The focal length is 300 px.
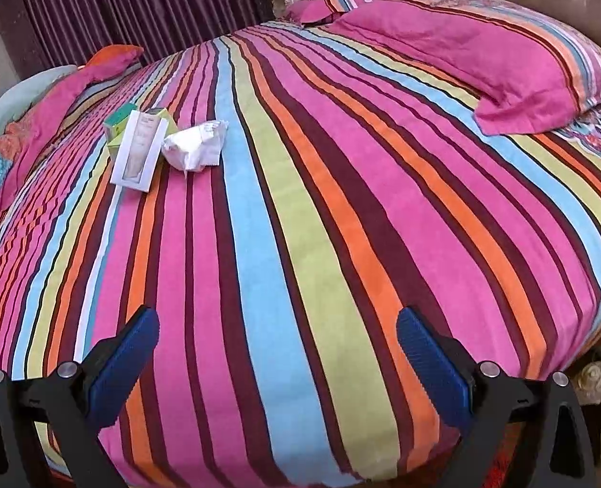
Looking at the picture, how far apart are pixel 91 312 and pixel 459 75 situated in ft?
1.761

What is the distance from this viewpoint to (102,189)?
1.127ft

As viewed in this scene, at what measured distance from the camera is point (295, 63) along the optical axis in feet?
1.665

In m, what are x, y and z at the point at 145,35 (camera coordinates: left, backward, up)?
(1.427, -1.935, 1.941)

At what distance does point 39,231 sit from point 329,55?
0.631m

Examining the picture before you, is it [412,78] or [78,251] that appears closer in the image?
[78,251]

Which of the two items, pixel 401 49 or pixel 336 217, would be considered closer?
pixel 336 217

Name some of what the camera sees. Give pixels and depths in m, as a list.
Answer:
- white box (137, 153): 0.272 m

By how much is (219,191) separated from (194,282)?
10.4 cm

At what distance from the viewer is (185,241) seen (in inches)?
9.35

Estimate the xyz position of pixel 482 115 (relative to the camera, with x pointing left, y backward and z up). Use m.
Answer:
(-0.211, -0.264, 0.140)

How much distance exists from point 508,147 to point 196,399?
0.343 meters

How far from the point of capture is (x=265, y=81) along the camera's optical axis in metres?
0.464

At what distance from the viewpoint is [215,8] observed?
6.424ft

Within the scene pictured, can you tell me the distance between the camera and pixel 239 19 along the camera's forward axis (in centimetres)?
209.8

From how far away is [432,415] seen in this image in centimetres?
13.1

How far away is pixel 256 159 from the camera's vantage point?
0.294 meters

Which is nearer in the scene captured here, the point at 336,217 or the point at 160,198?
the point at 336,217
